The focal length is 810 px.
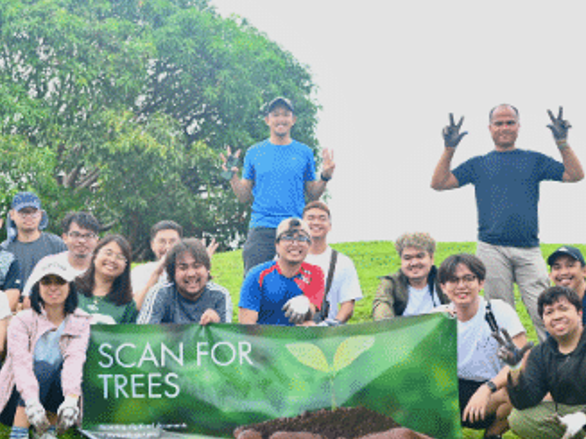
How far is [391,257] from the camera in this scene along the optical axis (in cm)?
1764

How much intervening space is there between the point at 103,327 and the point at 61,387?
21.4 inches

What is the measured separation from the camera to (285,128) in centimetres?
738

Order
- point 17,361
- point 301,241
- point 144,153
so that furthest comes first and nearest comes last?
point 144,153
point 301,241
point 17,361

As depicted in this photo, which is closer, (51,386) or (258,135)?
(51,386)

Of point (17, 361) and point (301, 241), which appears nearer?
point (17, 361)

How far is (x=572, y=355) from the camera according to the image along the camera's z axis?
492 centimetres

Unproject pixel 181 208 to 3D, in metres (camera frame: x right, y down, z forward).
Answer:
(-2.87, -0.28, 20.75)

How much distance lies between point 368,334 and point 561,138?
242cm

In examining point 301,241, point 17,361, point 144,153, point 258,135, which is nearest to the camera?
point 17,361

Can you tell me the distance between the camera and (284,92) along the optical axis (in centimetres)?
2278

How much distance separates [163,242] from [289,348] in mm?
1837

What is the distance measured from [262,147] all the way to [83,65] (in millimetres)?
12197

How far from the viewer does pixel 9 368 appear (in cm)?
495

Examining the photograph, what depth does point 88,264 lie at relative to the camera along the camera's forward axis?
6117 mm

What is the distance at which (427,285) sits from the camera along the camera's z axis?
19.7 ft

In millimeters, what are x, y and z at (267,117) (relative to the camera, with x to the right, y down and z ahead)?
(-233, -910, 7354)

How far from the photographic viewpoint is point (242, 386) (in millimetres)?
5390

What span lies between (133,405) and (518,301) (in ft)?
33.7

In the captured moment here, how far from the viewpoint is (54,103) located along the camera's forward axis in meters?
18.8

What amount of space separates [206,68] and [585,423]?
18.3 m

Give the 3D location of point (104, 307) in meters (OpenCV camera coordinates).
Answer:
(-1.33, 0.62, 5.61)
